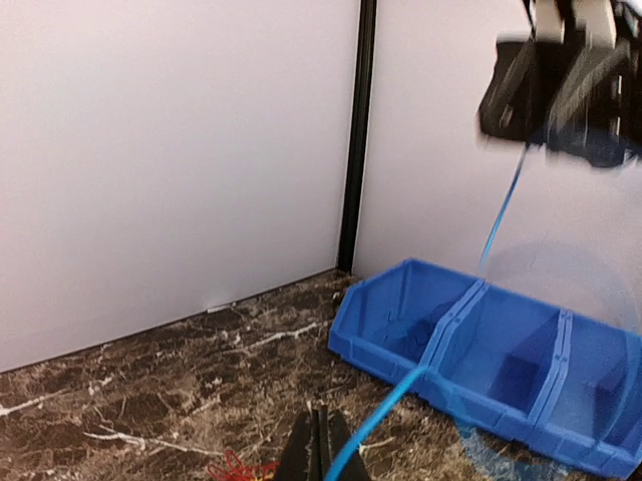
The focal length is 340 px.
(1) How far away does point 400,95 sit from the point where this was shot? Answer in centimetres.
Solution: 73.0 cm
(2) Let me know the depth of point 116,128. Answer in centimetres.
Solution: 43.3 cm
(3) Which has the larger depth value, point 488,298 or point 299,389?
Solution: point 488,298
(4) Would you say point 490,74 sits under 100 cm away from the camera?
Solution: yes
(5) Find the real distance, not the image one, between point 400,95 and point 488,298. Answer in centimetres.
Solution: 48.8 cm
(6) Point 156,324 is how far from the camera? Answer in centimetres.
Solution: 56.4 cm
(7) Point 363,329 — depth? Answer in centimetres.
Solution: 52.7 cm
(8) Tell me the distance between point 116,128 and point 363,329. Answer in centimetres.
Solution: 48.7 cm
